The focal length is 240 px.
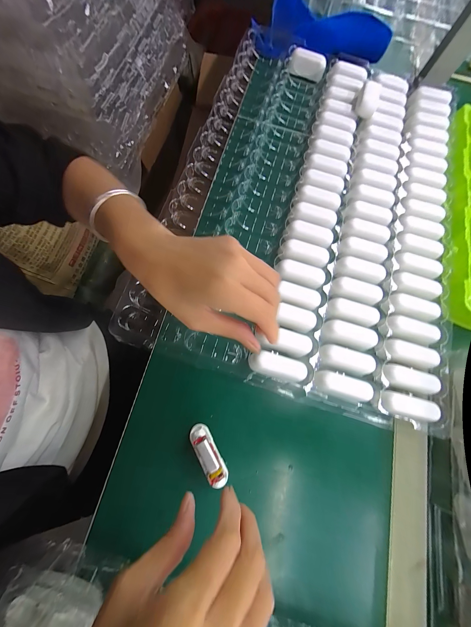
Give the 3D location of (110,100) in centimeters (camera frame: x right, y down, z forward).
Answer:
(-31.3, -53.0, 57.9)

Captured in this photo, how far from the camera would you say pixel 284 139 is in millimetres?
396

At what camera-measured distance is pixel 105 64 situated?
0.52 meters

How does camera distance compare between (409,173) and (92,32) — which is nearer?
(409,173)

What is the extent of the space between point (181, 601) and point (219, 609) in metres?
0.02

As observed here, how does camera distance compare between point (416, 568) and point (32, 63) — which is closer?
point (416, 568)

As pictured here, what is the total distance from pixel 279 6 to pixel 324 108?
242mm

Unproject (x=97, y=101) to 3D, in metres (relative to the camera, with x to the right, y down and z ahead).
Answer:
(-0.320, -0.488, 0.535)

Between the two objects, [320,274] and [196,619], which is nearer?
[196,619]

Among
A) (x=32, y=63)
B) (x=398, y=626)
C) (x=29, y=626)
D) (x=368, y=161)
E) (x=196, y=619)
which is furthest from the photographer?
(x=32, y=63)

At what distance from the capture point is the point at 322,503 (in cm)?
39.9

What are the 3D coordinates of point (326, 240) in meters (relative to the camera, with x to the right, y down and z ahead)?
(0.119, -0.097, 0.323)

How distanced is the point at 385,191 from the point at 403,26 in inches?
16.97

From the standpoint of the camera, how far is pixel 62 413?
0.29m

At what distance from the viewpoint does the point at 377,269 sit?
1.048ft

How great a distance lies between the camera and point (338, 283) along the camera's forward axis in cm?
31.0

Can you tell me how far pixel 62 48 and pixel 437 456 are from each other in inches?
37.62

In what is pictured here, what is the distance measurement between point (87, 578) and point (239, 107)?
622mm

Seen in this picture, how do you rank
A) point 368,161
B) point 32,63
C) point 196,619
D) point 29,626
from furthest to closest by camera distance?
point 32,63 > point 368,161 > point 29,626 > point 196,619

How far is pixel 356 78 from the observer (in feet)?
1.35

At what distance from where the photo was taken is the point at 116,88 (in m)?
0.59

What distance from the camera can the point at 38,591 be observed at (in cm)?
18.7

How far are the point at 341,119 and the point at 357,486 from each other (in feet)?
1.98
